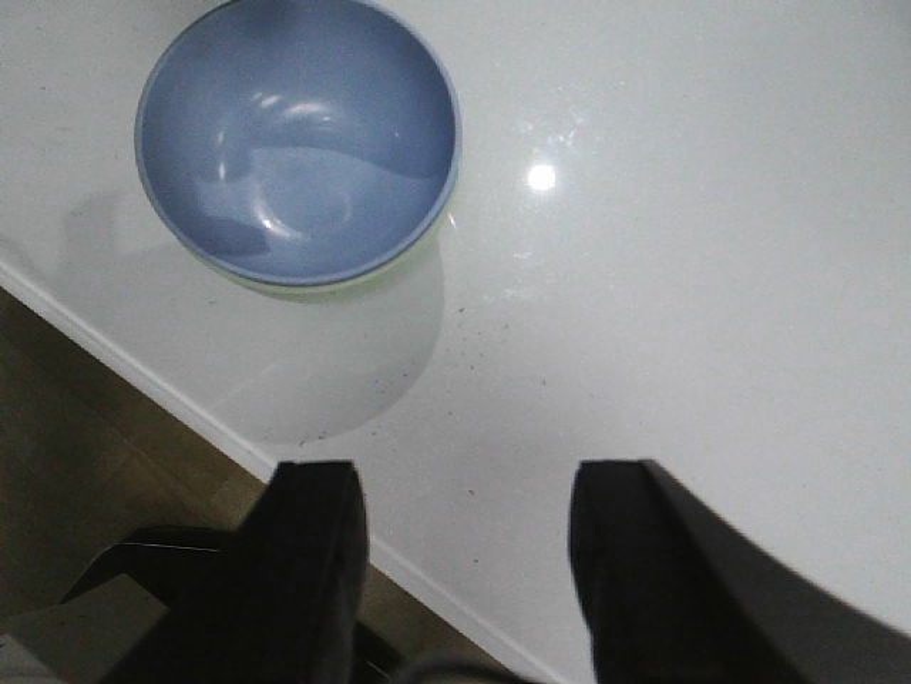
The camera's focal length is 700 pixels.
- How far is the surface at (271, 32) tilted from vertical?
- 14°
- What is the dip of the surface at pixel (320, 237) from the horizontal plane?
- 10°
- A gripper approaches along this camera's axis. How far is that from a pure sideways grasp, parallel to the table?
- 71°
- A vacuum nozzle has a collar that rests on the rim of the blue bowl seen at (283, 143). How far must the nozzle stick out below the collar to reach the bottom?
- 6.2 cm
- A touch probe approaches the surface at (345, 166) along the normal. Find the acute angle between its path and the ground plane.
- 78°
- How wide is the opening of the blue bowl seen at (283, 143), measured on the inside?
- 12.8 cm
